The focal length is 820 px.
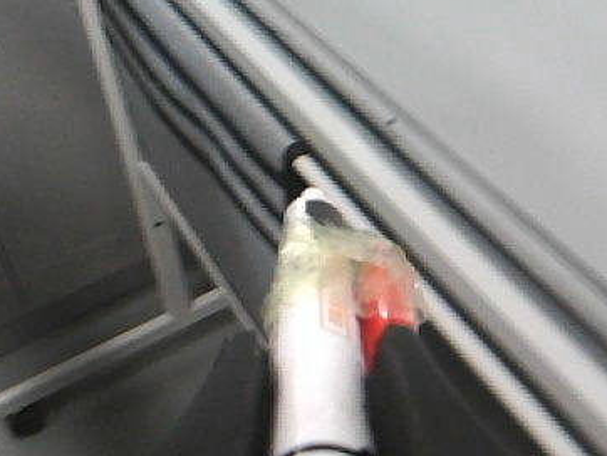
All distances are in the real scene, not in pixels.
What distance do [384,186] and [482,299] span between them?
77 mm

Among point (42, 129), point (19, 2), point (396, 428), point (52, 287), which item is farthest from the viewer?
point (52, 287)

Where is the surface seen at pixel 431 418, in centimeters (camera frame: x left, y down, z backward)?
(-1.4, 2.0, -8.8)

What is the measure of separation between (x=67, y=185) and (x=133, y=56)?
0.438 meters

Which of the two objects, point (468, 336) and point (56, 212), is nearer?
point (468, 336)

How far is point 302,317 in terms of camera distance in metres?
0.122

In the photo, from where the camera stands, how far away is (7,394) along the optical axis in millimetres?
1247

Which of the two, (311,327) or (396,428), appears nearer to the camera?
(396,428)

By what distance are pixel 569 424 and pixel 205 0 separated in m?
0.339

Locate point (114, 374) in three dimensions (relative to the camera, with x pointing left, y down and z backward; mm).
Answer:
(296, 229, -1323)

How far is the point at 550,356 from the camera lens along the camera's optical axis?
32.2 cm

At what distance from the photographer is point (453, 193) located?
335 mm

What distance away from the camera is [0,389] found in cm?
130.8

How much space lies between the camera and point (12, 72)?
987 millimetres

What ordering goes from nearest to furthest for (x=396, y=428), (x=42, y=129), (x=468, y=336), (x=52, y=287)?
1. (x=396, y=428)
2. (x=468, y=336)
3. (x=42, y=129)
4. (x=52, y=287)

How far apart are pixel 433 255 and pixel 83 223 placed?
35.83 inches

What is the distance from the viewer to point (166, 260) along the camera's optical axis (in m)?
1.210

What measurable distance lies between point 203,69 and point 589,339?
37.3cm

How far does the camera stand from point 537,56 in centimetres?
25.8

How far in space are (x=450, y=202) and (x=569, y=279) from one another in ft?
0.267

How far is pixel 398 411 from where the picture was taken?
0.090m

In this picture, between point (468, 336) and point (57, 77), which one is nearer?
point (468, 336)

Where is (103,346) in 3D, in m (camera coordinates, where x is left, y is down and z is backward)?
(0.310, 0.182, -1.300)
